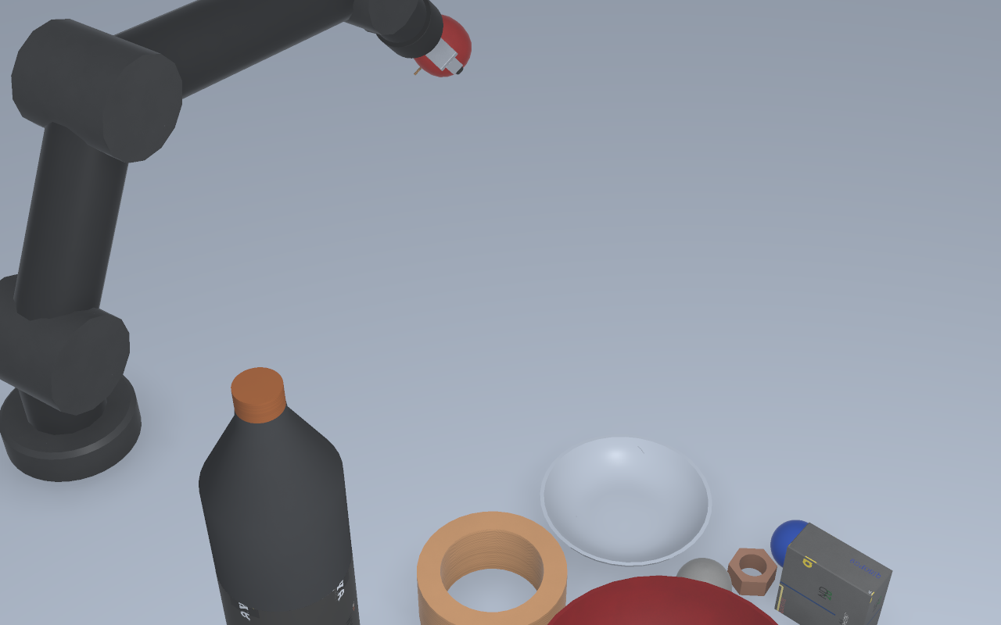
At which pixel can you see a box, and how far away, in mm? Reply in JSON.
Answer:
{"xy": [830, 582], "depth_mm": 1046}

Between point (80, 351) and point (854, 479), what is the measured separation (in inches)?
24.67

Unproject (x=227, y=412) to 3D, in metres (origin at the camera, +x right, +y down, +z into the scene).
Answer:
(-0.234, 0.085, 1.259)

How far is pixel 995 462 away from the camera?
121.7 centimetres

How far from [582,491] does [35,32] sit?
0.550 metres

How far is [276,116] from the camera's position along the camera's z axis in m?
1.587

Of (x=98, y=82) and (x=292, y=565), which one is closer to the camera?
(x=292, y=565)

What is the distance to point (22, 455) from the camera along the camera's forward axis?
1183mm

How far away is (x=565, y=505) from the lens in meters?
1.170

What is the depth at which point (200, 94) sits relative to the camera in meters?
1.616

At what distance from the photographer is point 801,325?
134.1 cm

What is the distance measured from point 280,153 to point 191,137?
0.101 metres

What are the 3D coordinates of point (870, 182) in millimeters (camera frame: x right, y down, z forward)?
(377, -133, 1500)

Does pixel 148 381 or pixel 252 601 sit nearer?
pixel 252 601

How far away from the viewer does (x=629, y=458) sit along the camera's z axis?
1.201 meters

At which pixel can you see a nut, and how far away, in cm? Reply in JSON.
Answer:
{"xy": [755, 562], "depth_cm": 113.0}

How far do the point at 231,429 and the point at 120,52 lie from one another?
0.353 metres

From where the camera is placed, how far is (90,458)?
118.7cm

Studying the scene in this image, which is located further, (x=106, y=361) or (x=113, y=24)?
(x=113, y=24)
